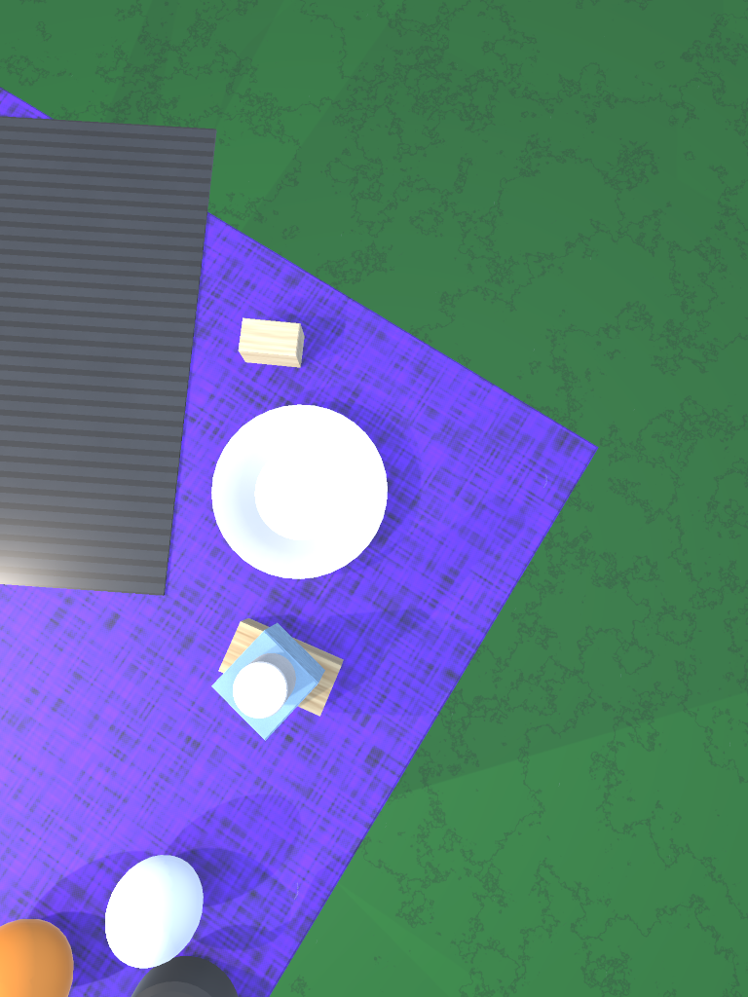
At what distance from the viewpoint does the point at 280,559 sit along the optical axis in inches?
18.17

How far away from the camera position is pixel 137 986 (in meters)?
0.425

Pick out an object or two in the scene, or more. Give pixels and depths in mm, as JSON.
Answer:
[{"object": "cylinder", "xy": [264, 685], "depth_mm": 350}, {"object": "block", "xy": [271, 342], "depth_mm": 469}]

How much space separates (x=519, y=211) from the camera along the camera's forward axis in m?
1.421

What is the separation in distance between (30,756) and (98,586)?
14.4 cm

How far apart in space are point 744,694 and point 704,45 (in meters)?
1.641

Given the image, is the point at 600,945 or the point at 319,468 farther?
the point at 600,945

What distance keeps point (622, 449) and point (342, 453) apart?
1070 millimetres

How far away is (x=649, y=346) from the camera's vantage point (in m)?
1.377

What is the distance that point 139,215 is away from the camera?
20.15 inches

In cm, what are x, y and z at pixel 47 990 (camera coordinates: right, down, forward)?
(-22.5, 33.9, 38.8)

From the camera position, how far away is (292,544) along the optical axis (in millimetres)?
471

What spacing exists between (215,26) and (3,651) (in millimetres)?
1715

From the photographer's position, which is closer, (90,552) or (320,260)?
(90,552)

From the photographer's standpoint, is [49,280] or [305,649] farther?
[49,280]

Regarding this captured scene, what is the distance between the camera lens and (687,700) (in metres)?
1.276

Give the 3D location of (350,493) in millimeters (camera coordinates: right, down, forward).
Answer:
(-20, -5, 478)

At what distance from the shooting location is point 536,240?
141.1 cm
